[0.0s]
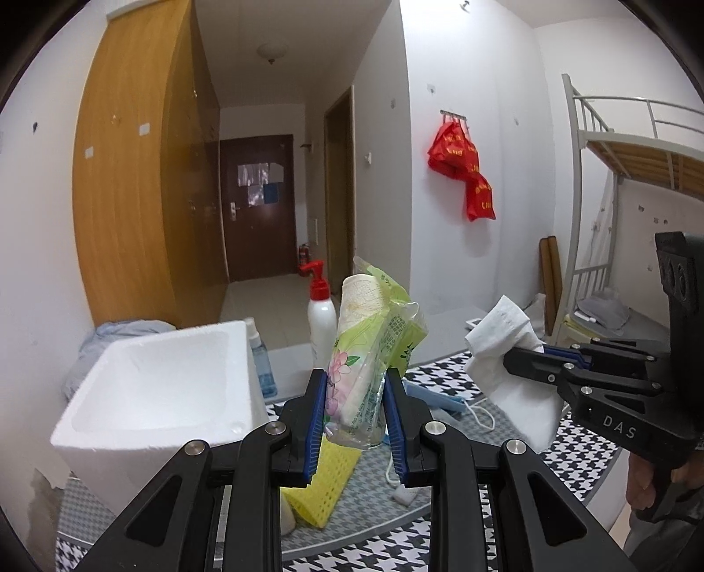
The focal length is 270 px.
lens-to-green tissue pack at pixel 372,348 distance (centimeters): 11
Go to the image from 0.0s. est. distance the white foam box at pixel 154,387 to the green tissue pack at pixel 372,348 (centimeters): 29
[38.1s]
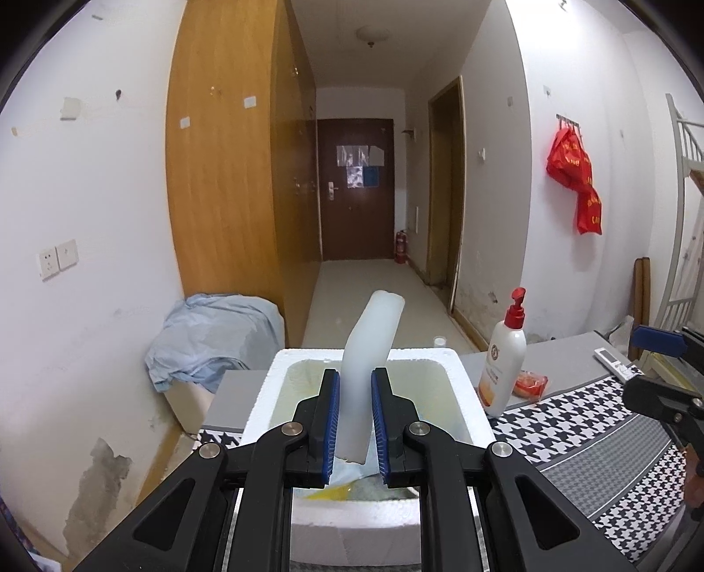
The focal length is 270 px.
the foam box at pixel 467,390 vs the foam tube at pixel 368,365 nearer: foam tube
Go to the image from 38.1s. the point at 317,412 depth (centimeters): 9
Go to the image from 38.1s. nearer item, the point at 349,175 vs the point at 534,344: point at 534,344
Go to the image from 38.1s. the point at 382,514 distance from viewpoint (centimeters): 11
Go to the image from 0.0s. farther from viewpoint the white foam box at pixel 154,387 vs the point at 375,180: point at 375,180
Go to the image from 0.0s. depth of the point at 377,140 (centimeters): 153
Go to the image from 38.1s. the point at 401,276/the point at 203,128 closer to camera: point at 203,128
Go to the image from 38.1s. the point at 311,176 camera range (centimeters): 273
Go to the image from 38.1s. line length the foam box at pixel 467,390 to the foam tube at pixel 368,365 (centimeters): 12
